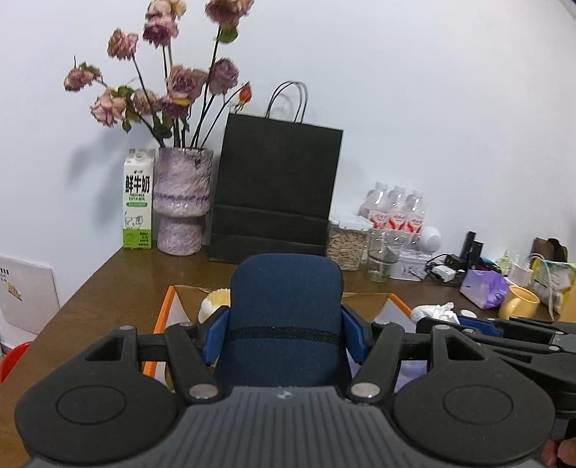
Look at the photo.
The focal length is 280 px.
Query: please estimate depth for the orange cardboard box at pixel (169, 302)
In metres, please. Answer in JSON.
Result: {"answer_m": 0.300}
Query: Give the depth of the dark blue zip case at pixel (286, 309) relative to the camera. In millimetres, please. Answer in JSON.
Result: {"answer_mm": 129}
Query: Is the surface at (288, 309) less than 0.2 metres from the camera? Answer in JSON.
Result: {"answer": true}
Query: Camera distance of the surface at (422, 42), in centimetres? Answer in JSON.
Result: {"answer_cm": 61.3}
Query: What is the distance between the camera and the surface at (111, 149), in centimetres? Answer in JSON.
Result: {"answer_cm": 60.7}
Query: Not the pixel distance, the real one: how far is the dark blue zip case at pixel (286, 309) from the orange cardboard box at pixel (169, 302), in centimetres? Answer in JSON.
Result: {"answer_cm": 22.4}
